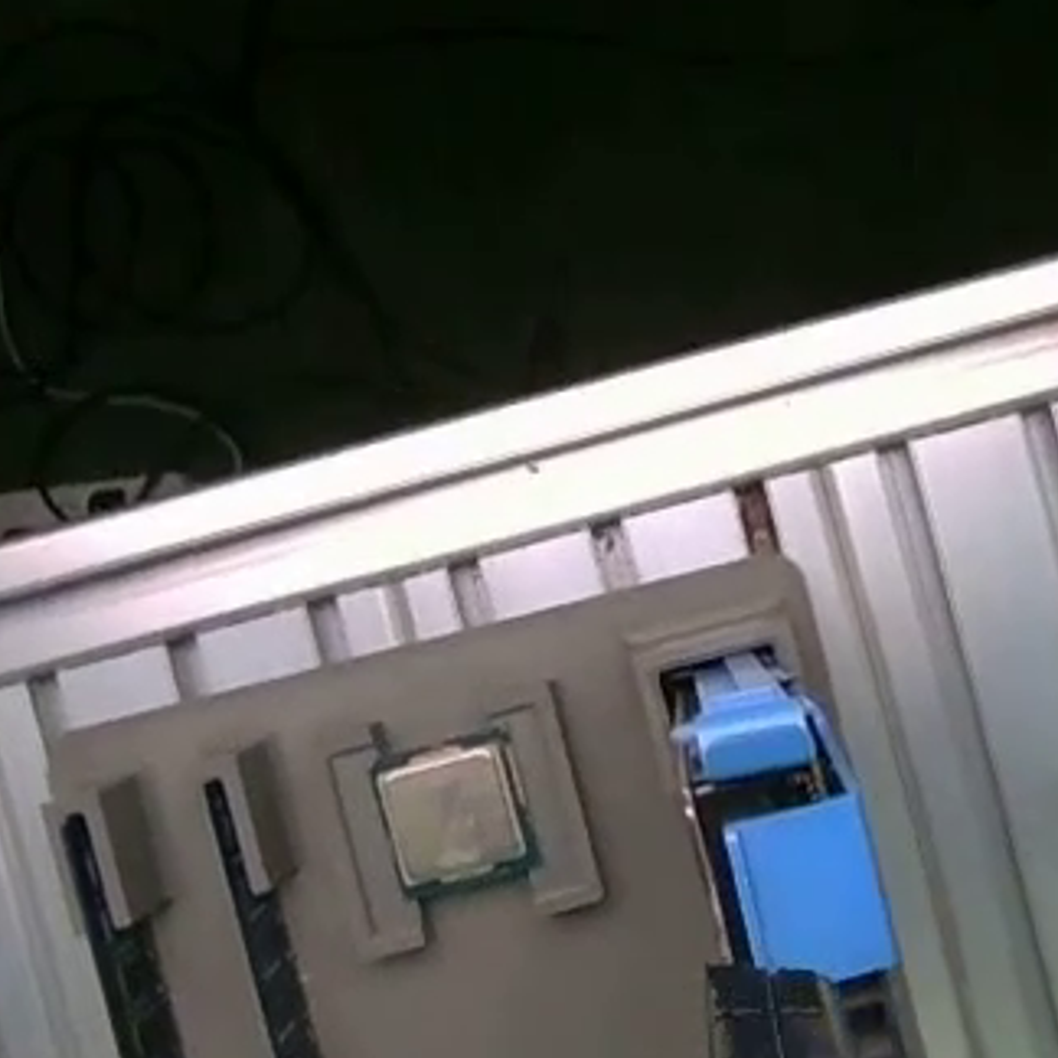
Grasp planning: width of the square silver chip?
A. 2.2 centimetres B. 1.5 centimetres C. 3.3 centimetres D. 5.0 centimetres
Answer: C
